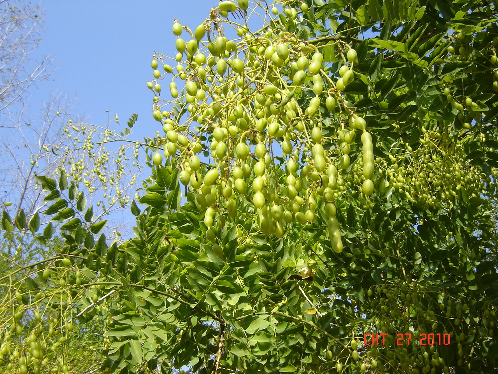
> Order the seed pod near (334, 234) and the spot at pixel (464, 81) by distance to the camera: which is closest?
The seed pod near (334, 234).
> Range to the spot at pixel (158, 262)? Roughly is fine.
0.56 meters.
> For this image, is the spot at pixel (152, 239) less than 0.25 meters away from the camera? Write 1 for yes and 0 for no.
0
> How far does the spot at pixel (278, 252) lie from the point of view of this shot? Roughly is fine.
0.58 meters.
